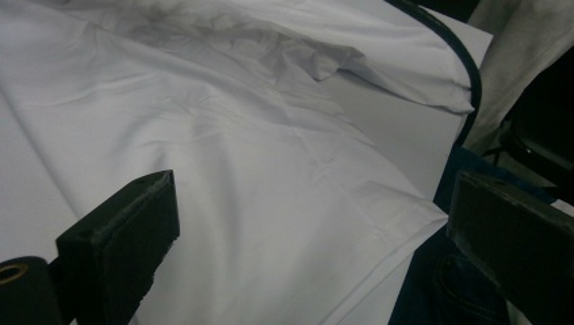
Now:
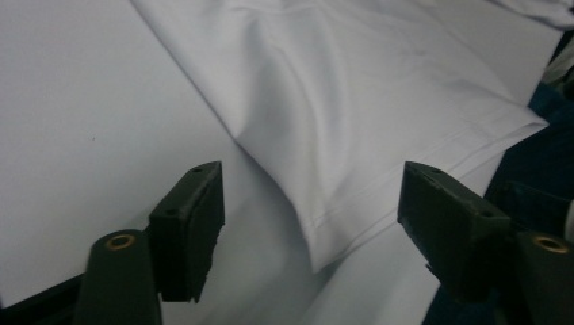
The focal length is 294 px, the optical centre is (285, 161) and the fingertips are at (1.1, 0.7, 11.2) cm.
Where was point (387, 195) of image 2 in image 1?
out of view
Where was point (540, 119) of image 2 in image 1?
[443, 215]
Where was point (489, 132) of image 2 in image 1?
[395, 235]
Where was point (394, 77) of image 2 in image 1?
[300, 190]
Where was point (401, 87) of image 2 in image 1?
[307, 200]
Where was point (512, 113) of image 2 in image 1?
[416, 212]
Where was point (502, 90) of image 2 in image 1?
[409, 186]
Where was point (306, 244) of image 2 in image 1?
out of view
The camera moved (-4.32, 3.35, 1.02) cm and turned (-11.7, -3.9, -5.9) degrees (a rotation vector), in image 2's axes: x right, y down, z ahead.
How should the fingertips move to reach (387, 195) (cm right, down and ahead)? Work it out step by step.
Match in image 1: out of view, so can't triangulate
Depth ~ 13.7 cm
Right of the camera = (x - centre x) * depth / focal length = (387 - 285) * 13.7 / 294 = 4.8 cm
Down from the camera = (y - centre y) * depth / focal length = (195 - 161) * 13.7 / 294 = 1.6 cm
Offset = (right, down, depth) - fingertips = (4.8, 1.6, 13.7) - (1.1, 0.7, 11.2) = (3.7, 0.9, 2.5) cm
Between the fingers? no
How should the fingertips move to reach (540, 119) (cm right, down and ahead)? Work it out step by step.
Match in image 1: (443, 215)
Lens distortion: small
Corrected for the turn = (443, 215) rotated by (11.7, 3.9, 5.9) degrees = (462, 173)
Disparity in x = 462 - 540 = -78 px
Pixels from centre = 462 - 285 = 177 px
Depth = (focal length * move right - pixels from centre * move ahead) / disparity = (294 * (-4.32) - 177 * 1.02) / (-78) = (-1270.08 - 180.54) / (-78) = -1450.62 / (-78) = 18.6 cm
Right of the camera ~ 16.3 cm
Down from the camera ~ -2.7 cm
Offset = (right, down, depth) - fingertips = (16.3, -2.7, 18.6) - (1.1, 0.7, 11.2) = (15.2, -3.4, 7.4) cm
Between the fingers? no
